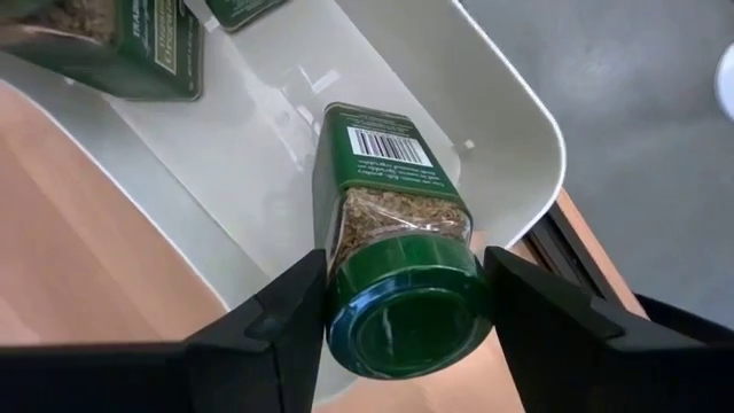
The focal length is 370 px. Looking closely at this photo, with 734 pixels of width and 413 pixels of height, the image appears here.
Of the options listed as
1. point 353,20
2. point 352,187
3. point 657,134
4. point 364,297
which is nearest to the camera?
point 364,297

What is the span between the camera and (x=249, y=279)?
19.4 centimetres

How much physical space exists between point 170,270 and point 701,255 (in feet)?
4.767

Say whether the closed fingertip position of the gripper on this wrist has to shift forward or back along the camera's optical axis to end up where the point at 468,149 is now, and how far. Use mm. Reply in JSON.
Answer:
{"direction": "forward", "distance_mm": 77}

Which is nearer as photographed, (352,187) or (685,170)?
(352,187)

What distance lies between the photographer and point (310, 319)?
0.080 metres

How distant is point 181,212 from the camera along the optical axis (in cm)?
18.8

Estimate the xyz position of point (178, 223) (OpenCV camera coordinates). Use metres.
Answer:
(-0.094, 0.009, 0.186)

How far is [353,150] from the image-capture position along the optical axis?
0.123 m

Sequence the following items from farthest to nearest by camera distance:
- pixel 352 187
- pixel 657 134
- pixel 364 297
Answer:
pixel 657 134
pixel 352 187
pixel 364 297

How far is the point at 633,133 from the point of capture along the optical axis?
1.070 metres

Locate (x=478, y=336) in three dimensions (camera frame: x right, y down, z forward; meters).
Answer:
(0.029, 0.034, 0.095)

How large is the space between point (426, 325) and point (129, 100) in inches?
7.14

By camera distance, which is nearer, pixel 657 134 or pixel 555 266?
pixel 555 266

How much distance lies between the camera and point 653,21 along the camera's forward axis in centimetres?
105.8

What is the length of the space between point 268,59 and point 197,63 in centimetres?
3.4

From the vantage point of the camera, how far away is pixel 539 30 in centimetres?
103.6

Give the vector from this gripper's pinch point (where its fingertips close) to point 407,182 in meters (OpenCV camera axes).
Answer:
(0.002, -0.025, 0.003)

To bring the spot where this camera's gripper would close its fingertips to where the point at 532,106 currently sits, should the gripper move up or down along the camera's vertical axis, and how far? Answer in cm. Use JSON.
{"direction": "up", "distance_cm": 5.1}

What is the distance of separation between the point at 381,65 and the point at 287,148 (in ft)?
0.213

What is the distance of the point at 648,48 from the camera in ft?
3.481

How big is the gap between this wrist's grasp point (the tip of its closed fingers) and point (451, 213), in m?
0.021

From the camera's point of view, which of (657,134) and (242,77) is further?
(657,134)

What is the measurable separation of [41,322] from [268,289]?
0.189 metres

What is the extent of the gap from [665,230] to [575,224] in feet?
3.943

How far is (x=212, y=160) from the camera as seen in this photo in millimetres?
191

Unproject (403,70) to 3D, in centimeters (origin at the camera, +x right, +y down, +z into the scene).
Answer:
(1.9, -6.9, 18.8)
